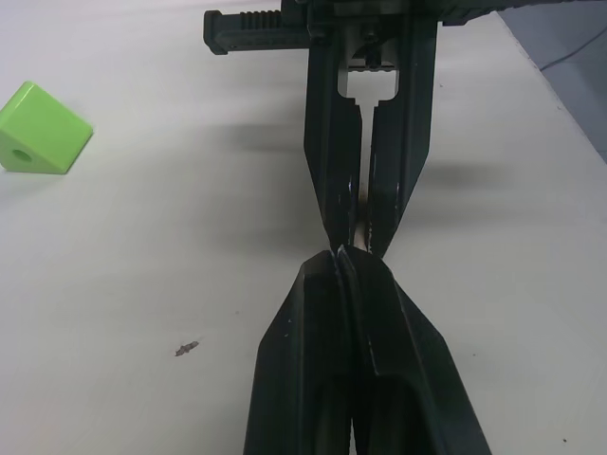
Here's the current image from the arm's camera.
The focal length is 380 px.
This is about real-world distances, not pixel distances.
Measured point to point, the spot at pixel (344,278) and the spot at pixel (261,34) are 92 mm apart.
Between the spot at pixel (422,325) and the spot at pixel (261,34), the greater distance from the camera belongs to the spot at pixel (261,34).
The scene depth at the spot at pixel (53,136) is 166 mm.
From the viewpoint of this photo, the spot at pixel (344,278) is 80 mm away.
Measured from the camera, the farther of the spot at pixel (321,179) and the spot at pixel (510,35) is the spot at pixel (510,35).
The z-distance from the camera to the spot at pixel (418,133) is 104 mm.
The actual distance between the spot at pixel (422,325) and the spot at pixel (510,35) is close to 209 mm.
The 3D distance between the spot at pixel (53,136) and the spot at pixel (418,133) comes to 158 mm.
